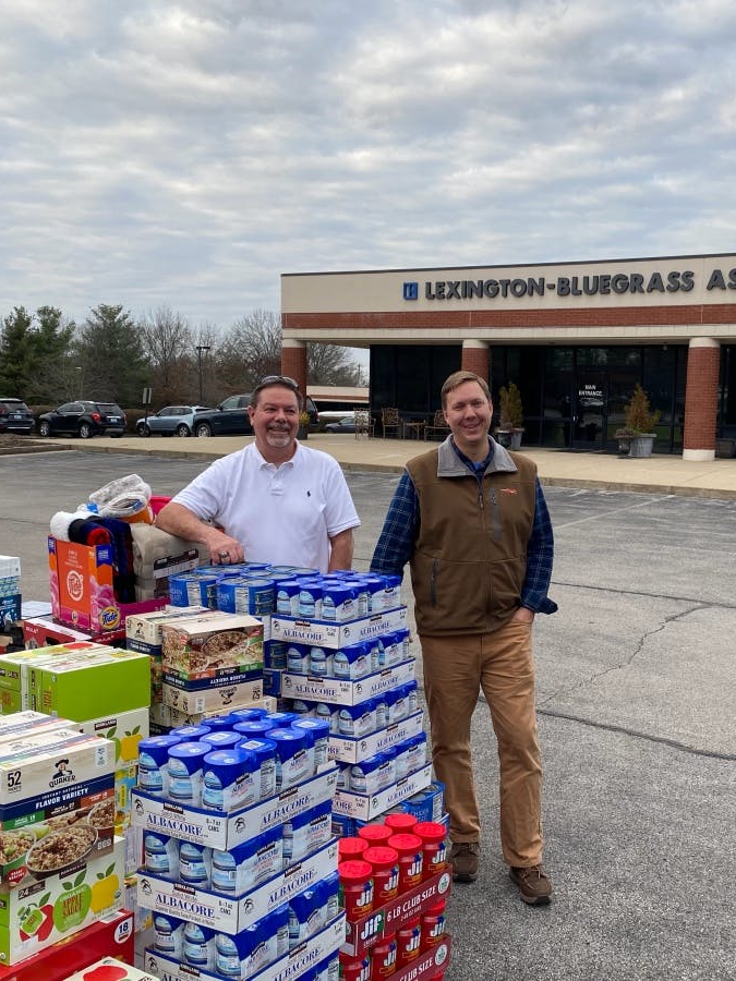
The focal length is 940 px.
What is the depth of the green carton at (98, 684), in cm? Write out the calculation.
Endpoints: (30, 694), (151, 671)
True size ≈ 39.0 cm
Size in pixels = √((151 - 30)² + (694 - 671)²) = 123 px
Depth = focal length · true size / size in pixels = 940 · 39.0 / 123 = 298.0 cm
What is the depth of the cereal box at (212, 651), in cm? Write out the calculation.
Endpoints: (161, 654), (263, 637)
True size ≈ 35.5 cm
Size in pixels = √((263 - 161)² + (654 - 637)²) = 103 px
Depth = focal length · true size / size in pixels = 940 · 35.5 / 103 = 324.0 cm
